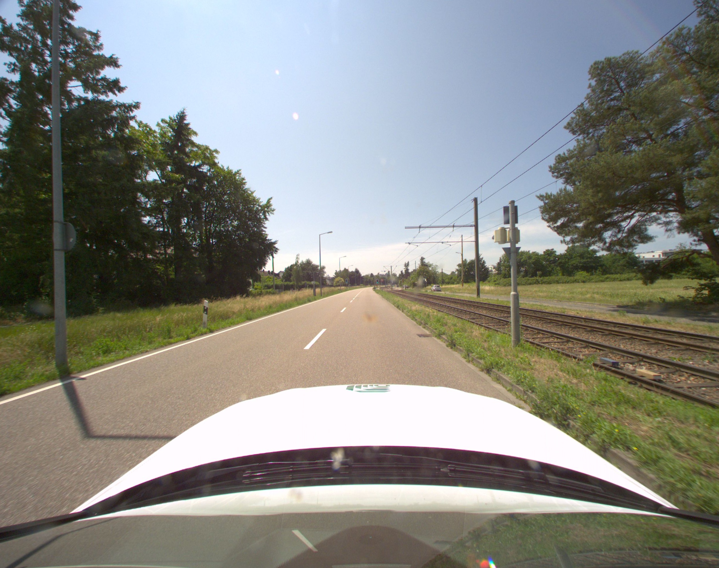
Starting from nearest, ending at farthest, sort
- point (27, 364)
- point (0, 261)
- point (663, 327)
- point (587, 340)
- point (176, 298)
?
point (27, 364)
point (587, 340)
point (663, 327)
point (0, 261)
point (176, 298)

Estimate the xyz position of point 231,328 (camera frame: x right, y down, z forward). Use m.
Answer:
(-5.04, 1.74, 10.22)

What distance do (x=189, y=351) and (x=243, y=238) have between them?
30.3 metres

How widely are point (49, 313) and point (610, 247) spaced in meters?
35.4

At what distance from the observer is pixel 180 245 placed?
2781 cm

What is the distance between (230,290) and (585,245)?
3926 cm

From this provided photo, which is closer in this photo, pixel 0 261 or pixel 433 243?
pixel 0 261

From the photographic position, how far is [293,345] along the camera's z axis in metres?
6.91

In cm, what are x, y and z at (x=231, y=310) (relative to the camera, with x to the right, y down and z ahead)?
(-713, 148, 1442)

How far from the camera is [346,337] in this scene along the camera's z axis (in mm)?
7901

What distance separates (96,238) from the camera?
1927cm

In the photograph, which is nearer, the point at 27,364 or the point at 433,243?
the point at 27,364

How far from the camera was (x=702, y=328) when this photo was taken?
28.6ft

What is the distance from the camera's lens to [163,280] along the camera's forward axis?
27.0 metres

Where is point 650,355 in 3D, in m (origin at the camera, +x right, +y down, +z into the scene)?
(6.88, 1.72, 6.46)

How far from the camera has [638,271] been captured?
17407mm

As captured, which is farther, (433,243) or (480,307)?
(433,243)

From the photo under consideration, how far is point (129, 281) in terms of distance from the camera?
26.1 meters

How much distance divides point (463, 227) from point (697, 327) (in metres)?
20.0

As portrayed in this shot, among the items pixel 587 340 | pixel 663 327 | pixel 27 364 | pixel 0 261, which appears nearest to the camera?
pixel 27 364

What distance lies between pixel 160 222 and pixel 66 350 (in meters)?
28.6

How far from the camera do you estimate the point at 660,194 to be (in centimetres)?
1438

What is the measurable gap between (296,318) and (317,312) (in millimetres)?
2531
